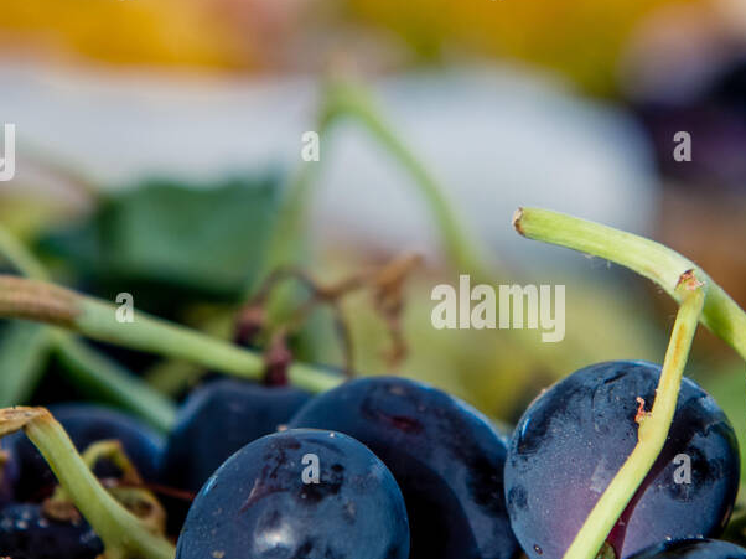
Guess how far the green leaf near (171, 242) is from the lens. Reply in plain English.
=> From the lens, the green leaf near (171, 242) is about 20.4 centimetres away.
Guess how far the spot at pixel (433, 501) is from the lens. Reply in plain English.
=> From the lens, the spot at pixel (433, 501) is about 13.3 centimetres away.
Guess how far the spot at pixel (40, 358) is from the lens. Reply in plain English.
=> From the lens, the spot at pixel (40, 358) is about 16.9 centimetres away.
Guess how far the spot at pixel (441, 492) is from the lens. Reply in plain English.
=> From the lens, the spot at pixel (441, 492) is about 13.3 centimetres away.
